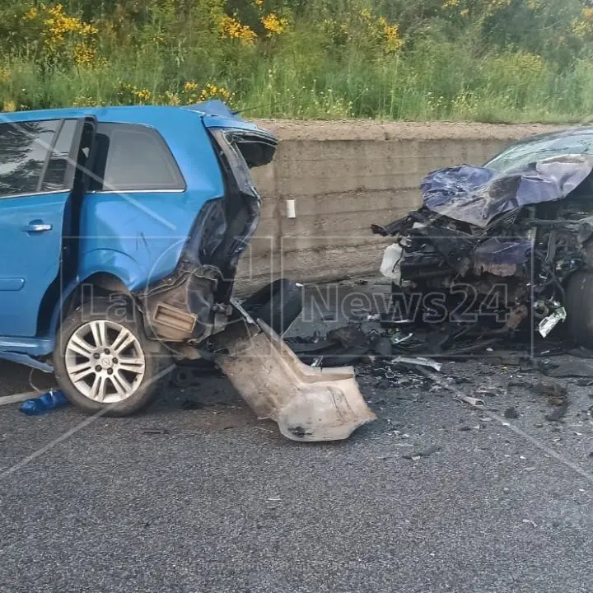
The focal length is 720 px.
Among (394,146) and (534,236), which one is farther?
(394,146)

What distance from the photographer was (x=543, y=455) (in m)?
4.19

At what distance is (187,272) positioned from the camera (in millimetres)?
4508

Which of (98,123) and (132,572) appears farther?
(98,123)

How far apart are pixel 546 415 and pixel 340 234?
5.57m

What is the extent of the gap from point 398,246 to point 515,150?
208 centimetres

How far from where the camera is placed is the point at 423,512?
350 cm

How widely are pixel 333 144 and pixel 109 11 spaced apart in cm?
665

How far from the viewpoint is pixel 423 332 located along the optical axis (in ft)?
22.9

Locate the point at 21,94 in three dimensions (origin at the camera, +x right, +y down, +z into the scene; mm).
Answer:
(-3872, -2842, 10102)

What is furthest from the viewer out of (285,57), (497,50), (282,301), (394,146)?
(497,50)

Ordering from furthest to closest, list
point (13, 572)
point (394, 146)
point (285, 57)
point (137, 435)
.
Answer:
point (285, 57)
point (394, 146)
point (137, 435)
point (13, 572)

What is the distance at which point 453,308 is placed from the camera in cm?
663

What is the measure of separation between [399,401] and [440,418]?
0.44 meters

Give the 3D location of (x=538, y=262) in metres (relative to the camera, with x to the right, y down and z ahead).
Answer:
(2.00, -0.28, 5.96)

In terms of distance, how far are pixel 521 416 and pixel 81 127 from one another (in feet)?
11.7

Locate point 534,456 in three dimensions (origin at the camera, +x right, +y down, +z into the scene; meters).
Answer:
(1.38, 0.93, 4.18)

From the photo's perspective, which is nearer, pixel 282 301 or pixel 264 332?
pixel 264 332

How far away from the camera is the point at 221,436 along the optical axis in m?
4.52

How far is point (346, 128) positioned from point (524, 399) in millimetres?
5916

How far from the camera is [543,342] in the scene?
6578 millimetres

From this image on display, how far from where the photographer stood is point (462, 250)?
20.1ft

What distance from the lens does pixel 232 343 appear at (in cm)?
482
